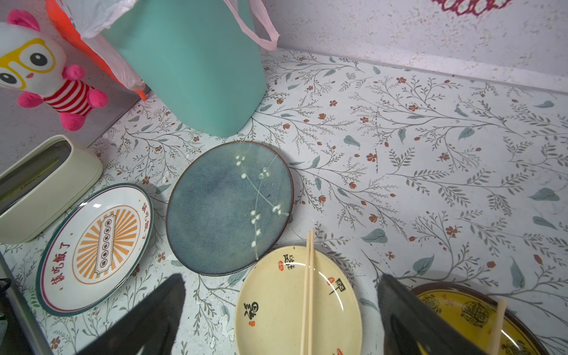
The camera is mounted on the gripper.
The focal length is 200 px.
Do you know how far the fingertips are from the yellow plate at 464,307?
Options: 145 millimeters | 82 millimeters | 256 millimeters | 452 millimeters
256 millimeters
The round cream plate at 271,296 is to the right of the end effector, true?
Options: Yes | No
No
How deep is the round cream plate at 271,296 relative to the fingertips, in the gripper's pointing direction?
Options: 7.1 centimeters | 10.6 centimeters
10.6 centimeters
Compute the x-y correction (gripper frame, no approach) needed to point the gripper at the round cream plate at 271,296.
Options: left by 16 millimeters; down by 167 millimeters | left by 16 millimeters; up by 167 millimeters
left by 16 millimeters; down by 167 millimeters
